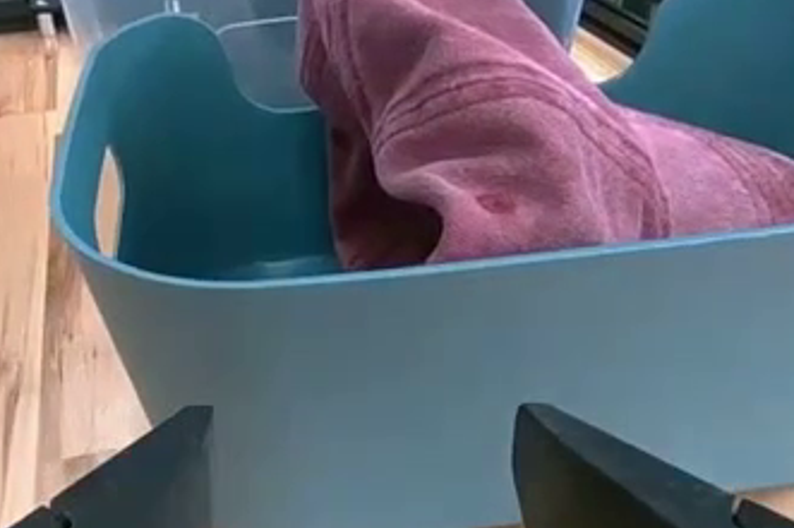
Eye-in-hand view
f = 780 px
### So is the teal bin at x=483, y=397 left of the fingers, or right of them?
right

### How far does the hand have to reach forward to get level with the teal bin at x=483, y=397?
roughly 7.2 cm

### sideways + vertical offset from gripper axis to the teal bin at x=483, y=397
right by 3.2 cm, down by 3.1 cm

